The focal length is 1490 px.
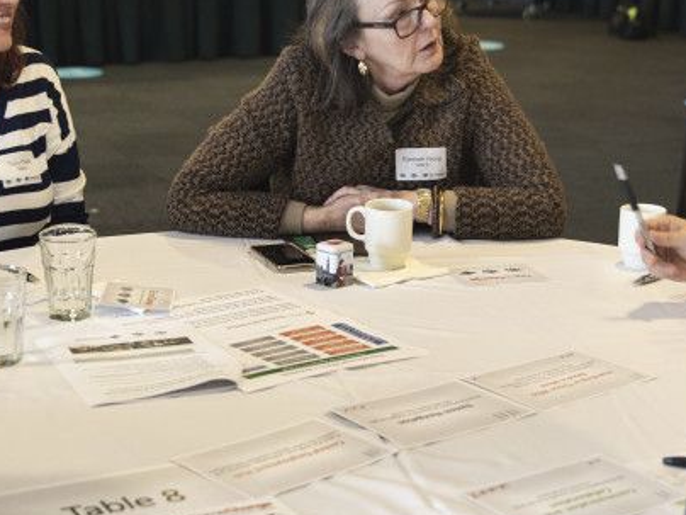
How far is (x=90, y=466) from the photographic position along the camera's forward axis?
5.27 ft

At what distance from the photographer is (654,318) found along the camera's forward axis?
216cm

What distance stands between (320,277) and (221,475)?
76 centimetres

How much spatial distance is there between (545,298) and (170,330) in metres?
0.58

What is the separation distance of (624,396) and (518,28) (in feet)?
28.9

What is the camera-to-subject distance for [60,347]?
1.99 m

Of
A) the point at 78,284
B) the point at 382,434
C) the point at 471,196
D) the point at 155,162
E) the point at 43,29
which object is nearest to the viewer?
the point at 382,434

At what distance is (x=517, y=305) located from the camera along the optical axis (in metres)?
2.22

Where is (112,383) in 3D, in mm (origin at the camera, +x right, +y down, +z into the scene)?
(-286, 156, 1854)

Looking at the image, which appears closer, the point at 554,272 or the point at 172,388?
the point at 172,388

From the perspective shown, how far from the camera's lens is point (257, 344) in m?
2.01

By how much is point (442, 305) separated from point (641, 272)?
1.20ft

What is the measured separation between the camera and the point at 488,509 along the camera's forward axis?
152 cm

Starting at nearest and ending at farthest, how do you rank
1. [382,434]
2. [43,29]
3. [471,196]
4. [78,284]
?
[382,434] → [78,284] → [471,196] → [43,29]

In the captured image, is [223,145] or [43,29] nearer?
[223,145]

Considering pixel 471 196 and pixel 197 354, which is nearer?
pixel 197 354

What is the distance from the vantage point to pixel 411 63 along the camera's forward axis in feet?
8.97

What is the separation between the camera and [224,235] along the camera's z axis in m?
2.61

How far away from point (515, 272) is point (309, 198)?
50 centimetres

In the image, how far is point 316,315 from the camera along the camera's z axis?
2.15 m

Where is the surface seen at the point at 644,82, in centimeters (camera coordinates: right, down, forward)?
(172, -100, 846)

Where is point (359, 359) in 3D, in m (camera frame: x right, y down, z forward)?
(0.02, 0.13, 1.95)

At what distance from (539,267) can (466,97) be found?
49cm
